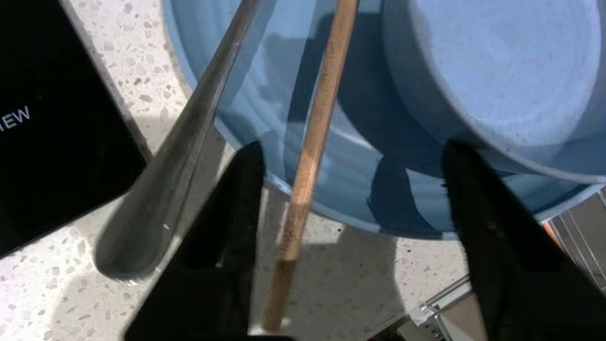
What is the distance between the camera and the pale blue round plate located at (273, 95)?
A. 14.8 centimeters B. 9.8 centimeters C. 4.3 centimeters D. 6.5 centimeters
A
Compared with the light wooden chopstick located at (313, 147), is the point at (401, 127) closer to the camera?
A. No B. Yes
A
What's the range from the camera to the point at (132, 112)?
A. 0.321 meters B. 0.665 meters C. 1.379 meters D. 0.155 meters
D
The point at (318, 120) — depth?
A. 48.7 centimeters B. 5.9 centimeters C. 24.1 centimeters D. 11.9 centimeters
D
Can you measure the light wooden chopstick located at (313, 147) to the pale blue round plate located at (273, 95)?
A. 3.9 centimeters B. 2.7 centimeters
A
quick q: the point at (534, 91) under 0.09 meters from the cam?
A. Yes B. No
B
